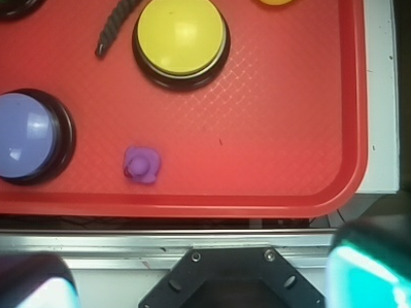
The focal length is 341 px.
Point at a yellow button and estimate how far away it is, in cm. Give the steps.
Position in the image: (181, 33)
Edges: (148, 4), (214, 61)
Size in pixels = √((214 − 148)² + (61 − 4)²) = 87 px
Physical size ≈ 7.3 cm
Depth = focal length × physical size ÷ size in pixels = 341 × 7.3 ÷ 87 = 28.6 cm
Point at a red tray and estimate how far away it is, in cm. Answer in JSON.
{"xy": [350, 56], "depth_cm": 32.1}
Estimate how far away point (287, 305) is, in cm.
27.3
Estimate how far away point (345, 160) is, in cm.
31.9
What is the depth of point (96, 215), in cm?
29.8
